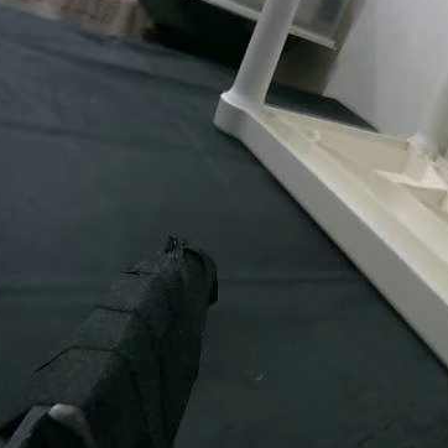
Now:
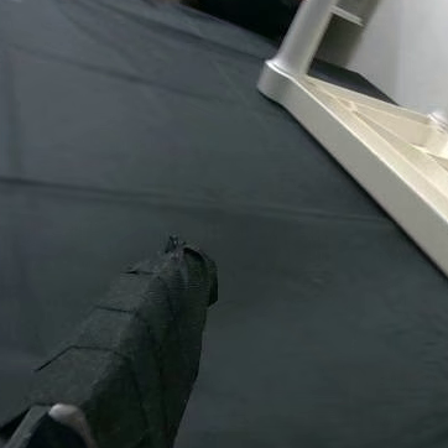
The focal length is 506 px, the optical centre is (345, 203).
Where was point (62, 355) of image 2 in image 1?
on the gripper
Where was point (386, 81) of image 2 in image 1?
[365, 106]
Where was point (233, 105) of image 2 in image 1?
[176, 148]
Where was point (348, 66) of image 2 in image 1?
[325, 93]
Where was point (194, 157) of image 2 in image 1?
[112, 218]
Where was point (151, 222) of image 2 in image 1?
[30, 313]
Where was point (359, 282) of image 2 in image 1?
[303, 358]
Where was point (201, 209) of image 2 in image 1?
[105, 286]
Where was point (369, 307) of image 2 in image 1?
[312, 391]
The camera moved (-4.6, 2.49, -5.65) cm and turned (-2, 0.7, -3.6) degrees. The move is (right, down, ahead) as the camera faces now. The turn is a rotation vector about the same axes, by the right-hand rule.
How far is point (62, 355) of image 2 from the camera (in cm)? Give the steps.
Same point in image 1: it moves with the camera, so can't triangulate
Depth by eye ≈ 6.4 cm
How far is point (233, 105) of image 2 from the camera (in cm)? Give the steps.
Same point in image 1: (176, 148)
Lens distortion: small
With the camera's turn undone = (176, 148) rotated by (2, -0.7, 3.6) degrees = (173, 119)
Parallax in x = 173 - 233 = -60 px
Pixels from centre = 173 - 345 = -172 px
Depth = (focal length · move right - pixels from centre · move ahead) / parallax = (506 · (-4.6) - (-172) · (-5.65)) / (-60) = (-2327.6 - 971.8) / (-60) = -3299.4 / (-60) = 55.0 cm
